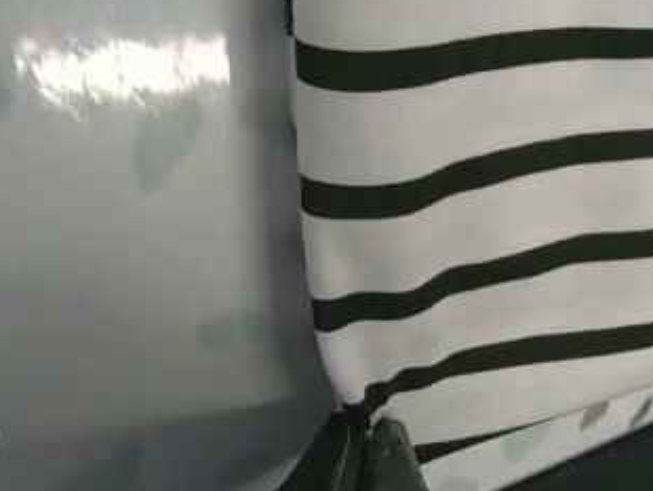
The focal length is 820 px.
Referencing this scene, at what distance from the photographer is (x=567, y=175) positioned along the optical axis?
0.147 meters

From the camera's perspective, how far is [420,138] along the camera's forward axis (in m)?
0.128

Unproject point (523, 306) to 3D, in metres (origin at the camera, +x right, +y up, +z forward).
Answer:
(0.038, -0.012, 0.153)

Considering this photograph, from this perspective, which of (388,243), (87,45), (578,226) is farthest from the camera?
(578,226)

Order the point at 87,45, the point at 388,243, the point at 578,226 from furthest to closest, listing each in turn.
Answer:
the point at 578,226
the point at 388,243
the point at 87,45

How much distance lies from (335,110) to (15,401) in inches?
2.44

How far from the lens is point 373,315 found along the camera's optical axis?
0.136m

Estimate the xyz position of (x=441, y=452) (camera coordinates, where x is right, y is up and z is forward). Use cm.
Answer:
(2.3, -4.2, 16.2)

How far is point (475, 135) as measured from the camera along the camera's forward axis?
0.134 m

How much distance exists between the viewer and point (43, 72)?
0.352 feet

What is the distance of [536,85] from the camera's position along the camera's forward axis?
0.137 metres

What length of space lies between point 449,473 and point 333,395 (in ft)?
0.143

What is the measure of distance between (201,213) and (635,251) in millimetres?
88

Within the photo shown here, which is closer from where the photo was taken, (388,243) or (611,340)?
(388,243)

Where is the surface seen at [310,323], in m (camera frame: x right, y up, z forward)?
(-0.002, -0.014, 0.143)

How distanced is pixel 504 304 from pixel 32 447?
8.3 centimetres

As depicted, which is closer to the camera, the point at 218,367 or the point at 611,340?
the point at 218,367

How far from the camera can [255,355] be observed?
139 millimetres

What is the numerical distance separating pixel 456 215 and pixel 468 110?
0.018 metres

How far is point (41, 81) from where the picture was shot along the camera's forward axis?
0.107m

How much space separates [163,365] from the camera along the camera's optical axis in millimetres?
131

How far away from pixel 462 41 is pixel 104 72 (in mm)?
53
